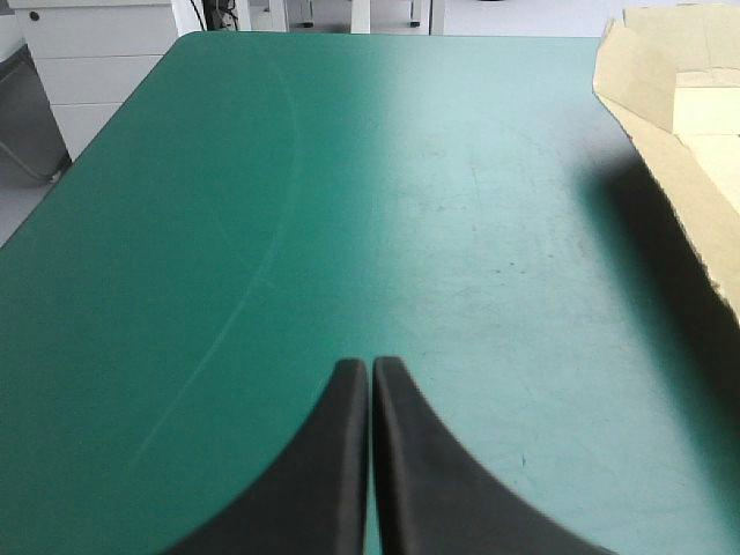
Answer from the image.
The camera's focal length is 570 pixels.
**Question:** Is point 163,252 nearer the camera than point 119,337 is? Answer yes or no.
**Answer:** no

